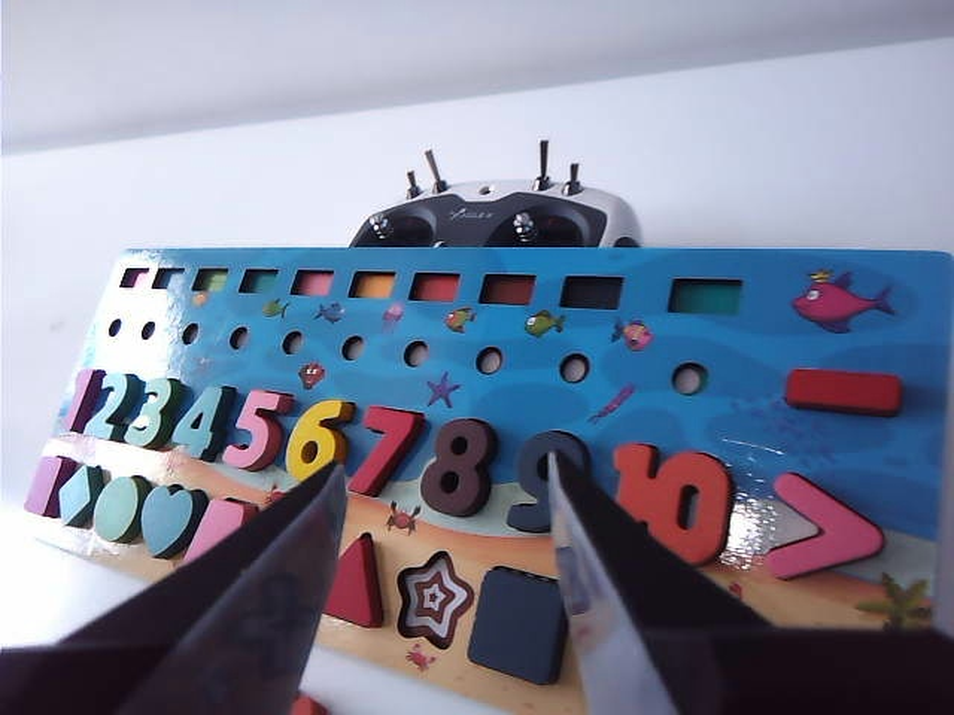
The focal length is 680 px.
At what distance from the camera does the small red bar seen at (832, 391) appear, in m?

0.218 m.

Tell me how wide the small red bar seen at (832, 391) is. In m, please.

0.013 m.

